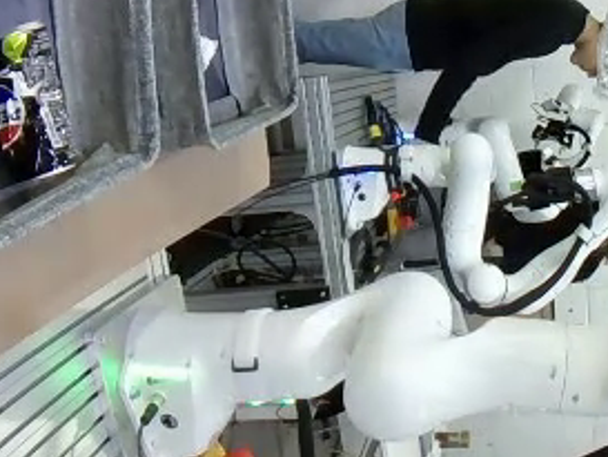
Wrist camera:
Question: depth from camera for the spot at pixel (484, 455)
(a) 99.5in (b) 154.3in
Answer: (b) 154.3in

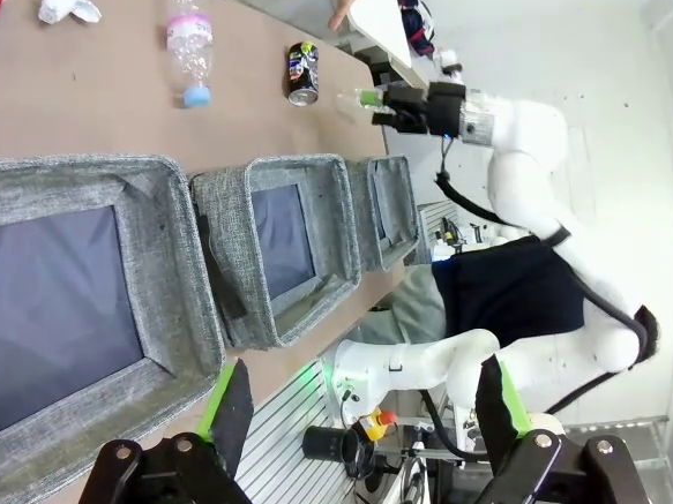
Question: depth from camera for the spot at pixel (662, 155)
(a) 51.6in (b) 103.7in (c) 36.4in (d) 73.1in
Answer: (b) 103.7in

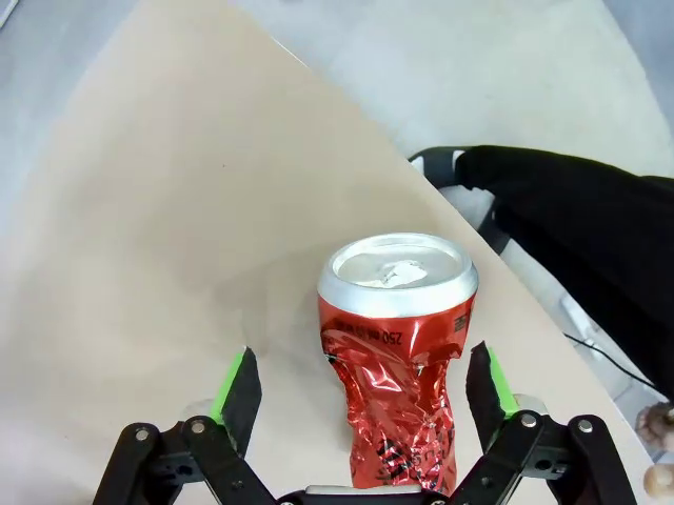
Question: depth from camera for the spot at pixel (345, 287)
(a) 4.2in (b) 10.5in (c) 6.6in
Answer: (a) 4.2in

